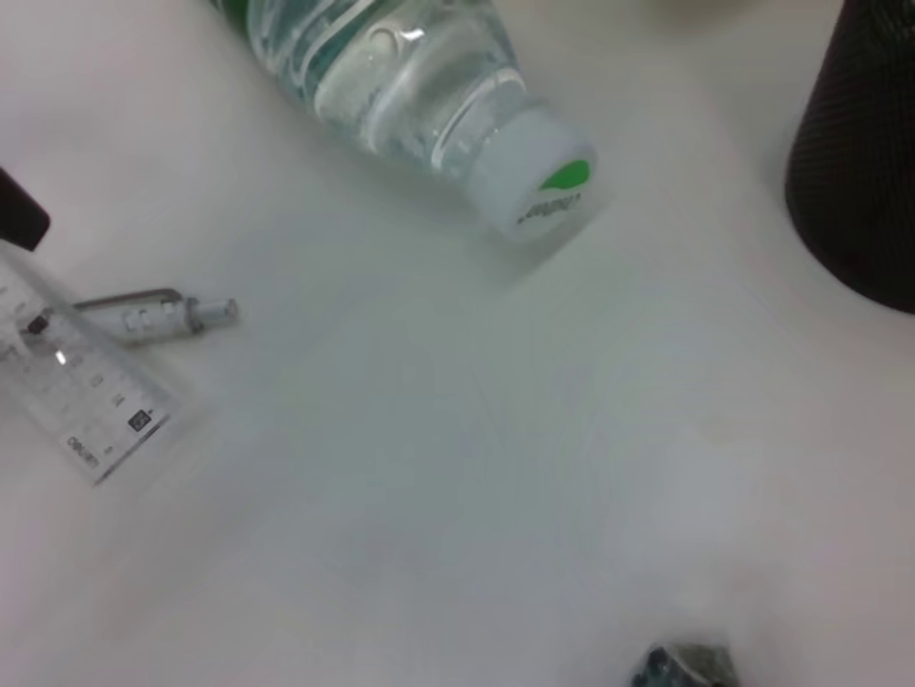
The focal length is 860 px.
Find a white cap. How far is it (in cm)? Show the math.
Location: (532, 172)
Opposite edges: (487, 220), (575, 132)
Apparent size = sqrt((575 - 487)^2 + (220 - 132)^2) = 124 px
Actual size ≈ 3.1 cm
Depth = focal length * actual size / apparent size = 860 * 3.1 / 124 = 21.5 cm
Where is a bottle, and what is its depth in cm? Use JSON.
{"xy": [415, 79], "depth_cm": 21.9}
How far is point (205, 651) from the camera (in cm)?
22.3
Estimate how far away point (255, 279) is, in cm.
26.0
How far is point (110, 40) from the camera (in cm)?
30.1
